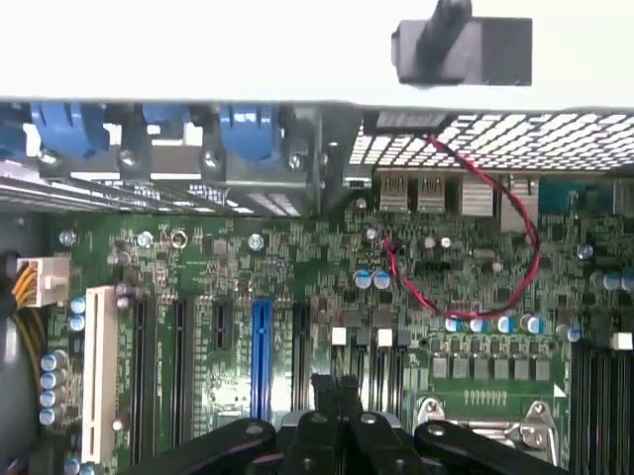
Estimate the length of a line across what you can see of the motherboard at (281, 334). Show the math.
True size: about 27.8 cm
Edges: (48, 337), (599, 330)
Size in the image = sqrt((599 - 48)^2 + (337 - 330)^2) = 551 px
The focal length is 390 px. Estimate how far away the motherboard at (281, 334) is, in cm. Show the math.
Depth = focal length * true size / size in the image = 390 * 27.8 / 551 = 19.7 cm
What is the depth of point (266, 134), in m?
0.080
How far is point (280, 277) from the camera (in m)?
0.204
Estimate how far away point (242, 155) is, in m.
0.086
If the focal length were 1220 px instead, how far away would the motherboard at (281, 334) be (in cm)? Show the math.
Depth = focal length * true size / size in the image = 1220 * 27.8 / 551 = 61.6 cm
